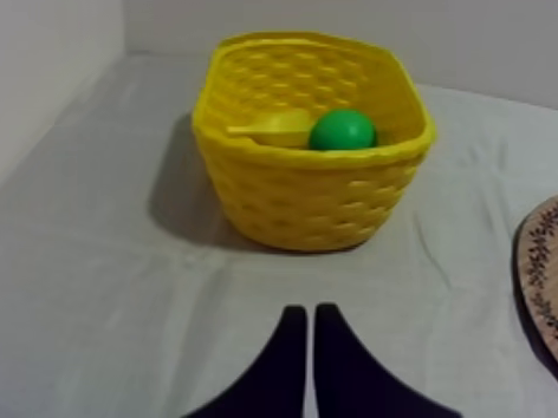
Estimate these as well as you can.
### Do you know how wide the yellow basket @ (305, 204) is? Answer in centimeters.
16.7 cm

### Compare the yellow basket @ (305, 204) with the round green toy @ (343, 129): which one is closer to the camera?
the yellow basket

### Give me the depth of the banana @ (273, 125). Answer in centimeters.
51.1 cm

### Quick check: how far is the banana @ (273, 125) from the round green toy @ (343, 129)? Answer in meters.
0.107 m

